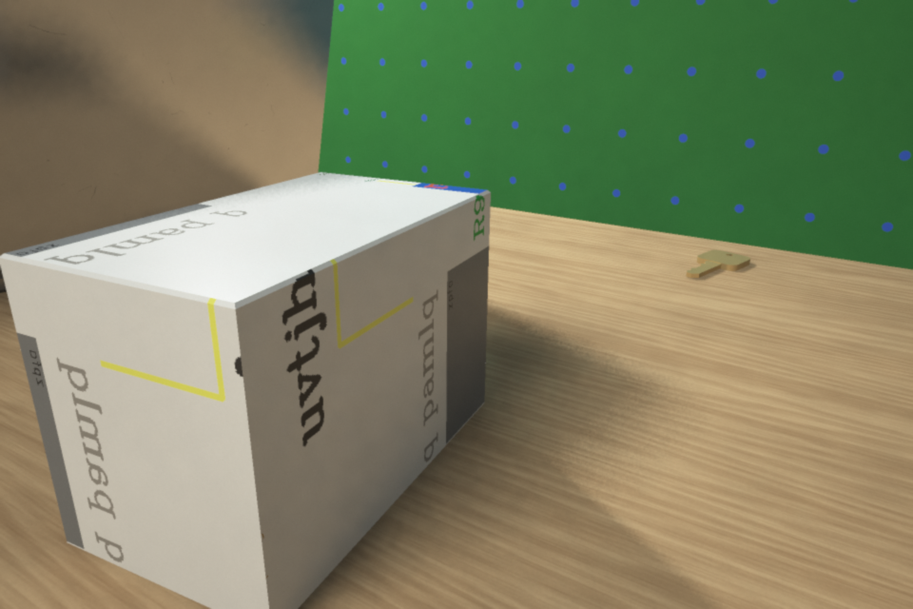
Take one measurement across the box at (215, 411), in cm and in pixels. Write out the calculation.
Physical size ≈ 12.6 cm
Edges: (45, 453), (485, 347)
Size in pixels = √((485 − 45)² + (453 − 347)²) = 453 px
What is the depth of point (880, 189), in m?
0.509
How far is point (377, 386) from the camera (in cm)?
16.5
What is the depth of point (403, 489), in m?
0.188
